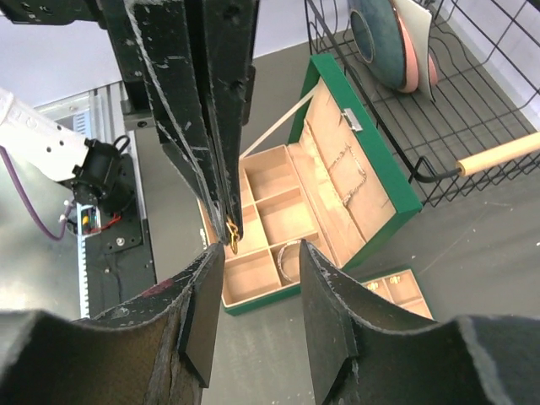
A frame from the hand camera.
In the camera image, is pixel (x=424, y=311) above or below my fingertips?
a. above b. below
b
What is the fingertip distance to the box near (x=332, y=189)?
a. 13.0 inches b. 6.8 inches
a
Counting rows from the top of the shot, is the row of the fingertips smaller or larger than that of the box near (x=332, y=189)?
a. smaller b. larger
b
